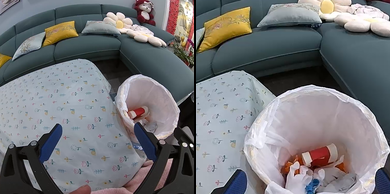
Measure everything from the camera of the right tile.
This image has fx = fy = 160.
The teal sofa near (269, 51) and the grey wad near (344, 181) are 82.0 centimeters apart.
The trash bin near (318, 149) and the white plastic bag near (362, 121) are 14.0 centimeters apart.
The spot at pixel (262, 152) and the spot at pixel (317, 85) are 97.1 centimeters apart.
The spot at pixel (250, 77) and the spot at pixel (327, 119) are 29.4 centimeters apart.
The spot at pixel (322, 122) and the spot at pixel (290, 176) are 16.1 centimeters apart.
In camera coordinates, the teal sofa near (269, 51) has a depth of 94.2 centimeters.
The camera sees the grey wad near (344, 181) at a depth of 33.6 centimeters.
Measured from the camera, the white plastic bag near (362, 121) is 31.9 centimeters away.
